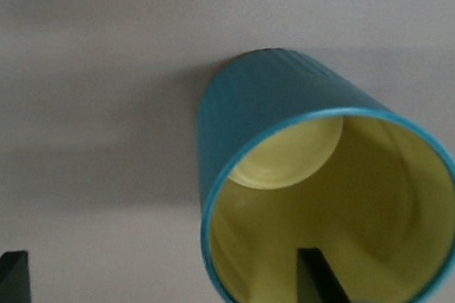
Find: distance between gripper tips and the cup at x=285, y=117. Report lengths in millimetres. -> 70
